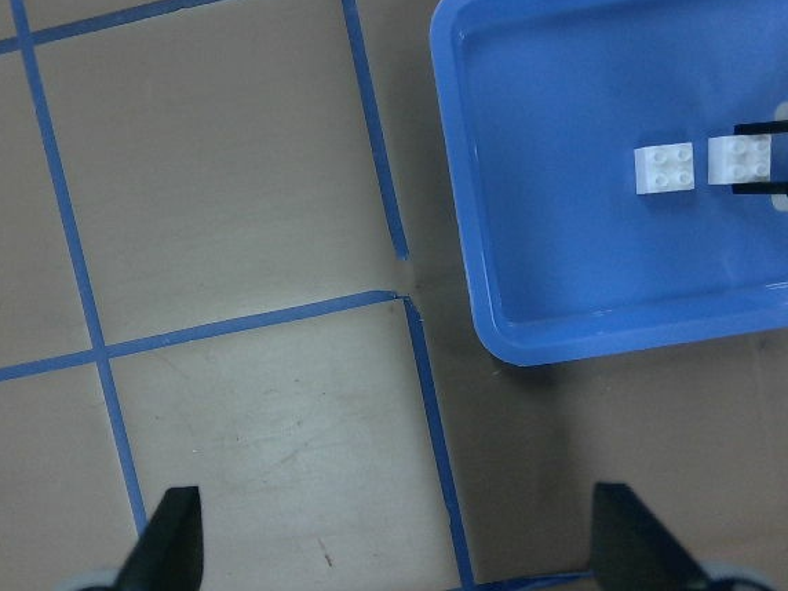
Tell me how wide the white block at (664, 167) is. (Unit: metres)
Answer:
About 0.037m.
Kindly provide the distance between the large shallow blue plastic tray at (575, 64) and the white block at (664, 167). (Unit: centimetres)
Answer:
About 9.5cm.
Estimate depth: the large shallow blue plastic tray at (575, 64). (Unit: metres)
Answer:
About 0.452m.
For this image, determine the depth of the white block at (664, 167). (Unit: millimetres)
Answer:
About 437mm.
